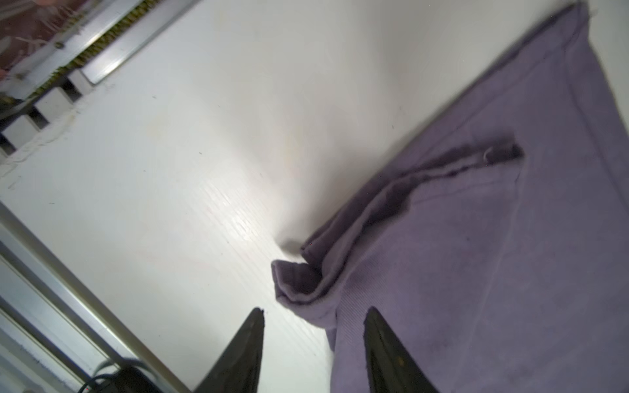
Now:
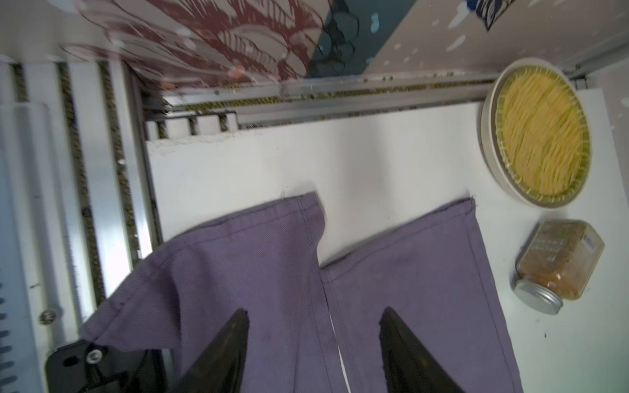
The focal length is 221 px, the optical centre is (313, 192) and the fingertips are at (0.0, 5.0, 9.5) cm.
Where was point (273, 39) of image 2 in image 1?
out of view
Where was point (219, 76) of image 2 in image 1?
[31, 12]
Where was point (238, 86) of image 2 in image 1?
[81, 15]
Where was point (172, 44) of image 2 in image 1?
out of view
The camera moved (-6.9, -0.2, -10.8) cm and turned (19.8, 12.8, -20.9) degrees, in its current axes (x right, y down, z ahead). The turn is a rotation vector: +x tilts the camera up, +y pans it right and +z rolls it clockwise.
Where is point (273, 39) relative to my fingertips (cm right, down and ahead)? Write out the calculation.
In image 1: out of view, so can't triangulate
Depth by eye ≈ 21.6 cm
Right of the camera ≈ -3.9 cm
Down from the camera ≈ -14.0 cm
Offset = (right, down, depth) − fingertips = (-3.9, -14.0, 21.6) − (0.0, 5.0, 9.5) = (-3.9, -19.0, 12.1) cm
Between the fingers? no
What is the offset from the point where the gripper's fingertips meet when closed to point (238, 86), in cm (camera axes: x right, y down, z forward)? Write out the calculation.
In image 1: (81, 15)
Lens distortion: small
Without the rotation = (81, 15) rotated by (-19.8, -12.8, 20.9) degrees = (107, 21)
Parallax in x = 107 − 238 = -131 px
Pixels from centre = 107 − 313 = -206 px
Depth = (focal length × move right − pixels from centre × move ahead) ÷ parallax = (221 × (-6.9) − (-206) × (-10.8)) ÷ (-131) = (-1524.9 − 2224.8) ÷ (-131) = -3749.7 ÷ (-131) = 28.6 cm
Right of the camera ≈ -9.6 cm
Down from the camera ≈ -12.7 cm
Offset = (right, down, depth) − fingertips = (-9.6, -12.7, 28.6) − (0.0, 5.0, 9.5) = (-9.6, -17.7, 19.1) cm
Between the fingers? no
